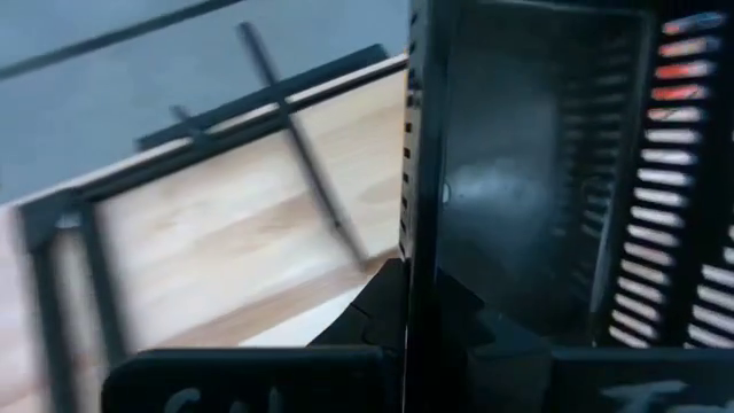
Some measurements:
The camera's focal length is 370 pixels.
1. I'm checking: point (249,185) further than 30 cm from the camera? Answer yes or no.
yes
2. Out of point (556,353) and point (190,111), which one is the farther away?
point (190,111)
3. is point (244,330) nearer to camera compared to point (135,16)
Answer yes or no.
yes
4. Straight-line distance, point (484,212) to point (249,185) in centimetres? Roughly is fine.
35 cm
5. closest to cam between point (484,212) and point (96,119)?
point (484,212)
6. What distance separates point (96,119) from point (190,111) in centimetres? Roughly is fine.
40 cm
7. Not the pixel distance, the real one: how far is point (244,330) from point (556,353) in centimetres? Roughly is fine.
41 cm
